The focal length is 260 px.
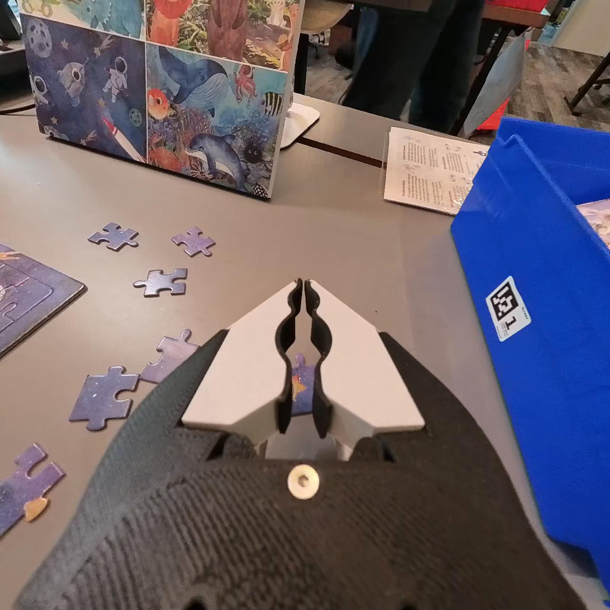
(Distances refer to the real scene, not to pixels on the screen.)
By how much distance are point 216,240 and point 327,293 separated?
0.168 metres

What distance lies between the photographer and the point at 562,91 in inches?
121.57

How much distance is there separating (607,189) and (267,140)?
0.325 m

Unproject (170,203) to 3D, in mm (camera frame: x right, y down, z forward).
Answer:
(-142, -107, 269)

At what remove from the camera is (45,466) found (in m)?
0.138

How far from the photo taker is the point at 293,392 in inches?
6.72

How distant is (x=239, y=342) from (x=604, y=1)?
736.4 cm

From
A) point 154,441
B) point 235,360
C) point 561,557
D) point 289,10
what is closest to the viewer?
point 154,441

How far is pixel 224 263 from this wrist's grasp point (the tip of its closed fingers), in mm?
108

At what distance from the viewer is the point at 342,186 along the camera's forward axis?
0.317 m

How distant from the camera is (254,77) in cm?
24.1

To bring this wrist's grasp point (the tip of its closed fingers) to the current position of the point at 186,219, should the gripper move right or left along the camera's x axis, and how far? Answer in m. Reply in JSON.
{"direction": "left", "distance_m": 0.119}

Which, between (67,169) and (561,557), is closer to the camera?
(561,557)

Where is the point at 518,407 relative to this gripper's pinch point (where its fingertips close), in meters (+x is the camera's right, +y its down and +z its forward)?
(0.138, 0.080, 0.013)

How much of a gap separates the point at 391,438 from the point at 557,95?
4799mm

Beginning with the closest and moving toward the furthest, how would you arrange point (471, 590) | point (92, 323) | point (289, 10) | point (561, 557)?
point (471, 590) → point (561, 557) → point (92, 323) → point (289, 10)

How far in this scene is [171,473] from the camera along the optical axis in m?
0.054

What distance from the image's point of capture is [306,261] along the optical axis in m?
0.241

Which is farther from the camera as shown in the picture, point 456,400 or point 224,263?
point 224,263

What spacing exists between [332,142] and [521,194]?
0.284 meters

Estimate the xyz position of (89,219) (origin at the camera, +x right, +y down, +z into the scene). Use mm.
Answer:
(-206, -82, 244)

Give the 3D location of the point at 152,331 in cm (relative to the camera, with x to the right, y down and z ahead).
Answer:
(-11.1, 2.0, 18.6)

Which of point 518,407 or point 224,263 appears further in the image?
point 224,263

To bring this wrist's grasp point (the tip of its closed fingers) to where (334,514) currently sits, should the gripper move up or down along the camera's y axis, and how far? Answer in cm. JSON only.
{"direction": "down", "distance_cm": 5.2}

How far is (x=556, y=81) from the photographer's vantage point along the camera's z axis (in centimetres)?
330.4

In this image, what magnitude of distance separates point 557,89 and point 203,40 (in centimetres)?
490.3

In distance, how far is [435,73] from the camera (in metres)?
0.920
